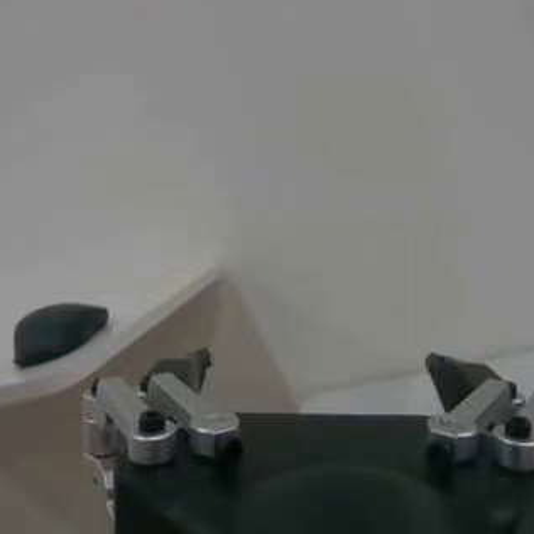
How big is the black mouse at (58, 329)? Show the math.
Physical span ≈ 8.6 cm
Edge pixels: (14, 344), (107, 313)
Span in the image = √((107 - 14)² + (344 - 313)²) = 98 px
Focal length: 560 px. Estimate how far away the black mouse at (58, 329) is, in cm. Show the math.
Distance from the camera = focal length · physical span / span in the image = 560 · 8.6 / 98 = 49.1 cm
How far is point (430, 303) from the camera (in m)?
0.693
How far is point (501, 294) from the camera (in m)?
0.674
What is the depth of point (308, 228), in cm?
70.6
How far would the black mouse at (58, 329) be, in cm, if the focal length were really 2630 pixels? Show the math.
Distance from the camera = focal length · physical span / span in the image = 2630 · 8.6 / 98 = 230.8 cm
